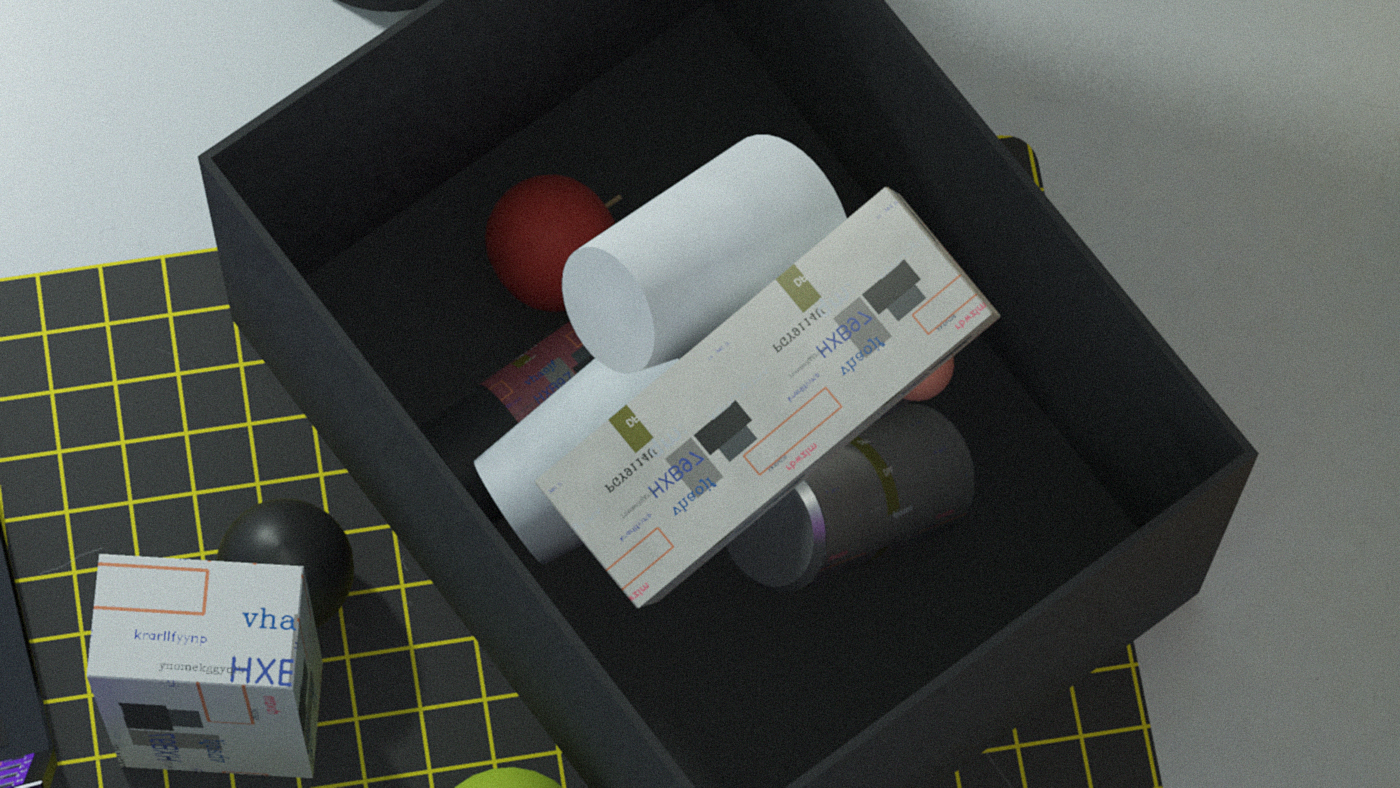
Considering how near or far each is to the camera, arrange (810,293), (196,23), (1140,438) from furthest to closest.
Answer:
(196,23), (1140,438), (810,293)

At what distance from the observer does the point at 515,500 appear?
219.1 centimetres

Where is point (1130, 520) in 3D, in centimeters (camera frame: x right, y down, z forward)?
(21.3, 6.3, 232.4)

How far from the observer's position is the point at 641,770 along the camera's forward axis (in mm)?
2117

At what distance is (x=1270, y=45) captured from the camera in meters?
2.413

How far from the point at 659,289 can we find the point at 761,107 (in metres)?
0.325

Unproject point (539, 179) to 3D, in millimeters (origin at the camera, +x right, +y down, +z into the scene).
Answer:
(-79, -106, 2316)

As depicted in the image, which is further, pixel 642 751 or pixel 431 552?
pixel 431 552

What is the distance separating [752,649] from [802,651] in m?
0.024

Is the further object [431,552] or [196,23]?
[196,23]

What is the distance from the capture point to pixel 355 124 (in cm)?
222.7

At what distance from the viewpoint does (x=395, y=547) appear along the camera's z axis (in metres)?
2.315

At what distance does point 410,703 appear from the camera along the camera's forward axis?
2.289 meters

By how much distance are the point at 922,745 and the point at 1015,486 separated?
0.210m

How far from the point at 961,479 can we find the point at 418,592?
0.273m

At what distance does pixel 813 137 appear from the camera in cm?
238.7

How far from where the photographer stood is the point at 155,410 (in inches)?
91.93
